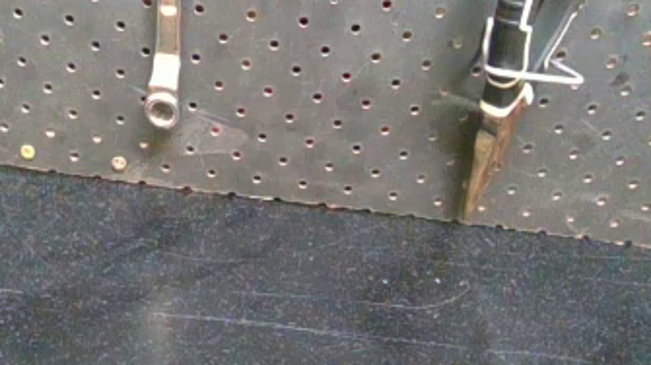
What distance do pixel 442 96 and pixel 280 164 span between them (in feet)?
0.303

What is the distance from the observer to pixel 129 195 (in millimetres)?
343

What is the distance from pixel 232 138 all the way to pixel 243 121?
12 millimetres

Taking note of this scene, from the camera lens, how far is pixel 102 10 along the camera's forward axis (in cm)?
30.4

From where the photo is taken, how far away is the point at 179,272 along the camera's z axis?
30.0 cm

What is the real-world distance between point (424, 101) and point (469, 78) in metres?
0.025

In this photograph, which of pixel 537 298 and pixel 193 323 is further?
pixel 537 298

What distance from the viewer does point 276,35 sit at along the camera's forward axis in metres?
0.315

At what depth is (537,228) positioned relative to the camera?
380mm

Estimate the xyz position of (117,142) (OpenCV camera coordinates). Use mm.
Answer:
(-116, -22, 339)

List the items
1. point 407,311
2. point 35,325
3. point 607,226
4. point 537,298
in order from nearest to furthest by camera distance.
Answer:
point 35,325 → point 407,311 → point 537,298 → point 607,226

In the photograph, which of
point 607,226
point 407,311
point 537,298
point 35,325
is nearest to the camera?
point 35,325

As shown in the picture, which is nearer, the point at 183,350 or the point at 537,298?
the point at 183,350

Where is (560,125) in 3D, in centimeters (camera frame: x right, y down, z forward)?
(12.2, -3.0, 34.8)

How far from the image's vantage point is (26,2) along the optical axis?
0.982 ft

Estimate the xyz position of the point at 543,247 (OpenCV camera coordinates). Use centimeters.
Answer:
(12.1, 3.7, 37.1)

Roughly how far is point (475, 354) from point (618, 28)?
17.2 centimetres

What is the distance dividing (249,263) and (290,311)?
1.45 inches

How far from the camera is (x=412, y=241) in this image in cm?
35.5

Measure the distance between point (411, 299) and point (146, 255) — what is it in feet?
0.434

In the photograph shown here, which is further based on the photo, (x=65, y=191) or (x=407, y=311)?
(x=65, y=191)

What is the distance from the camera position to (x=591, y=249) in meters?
0.377

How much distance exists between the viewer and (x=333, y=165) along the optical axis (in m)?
0.353
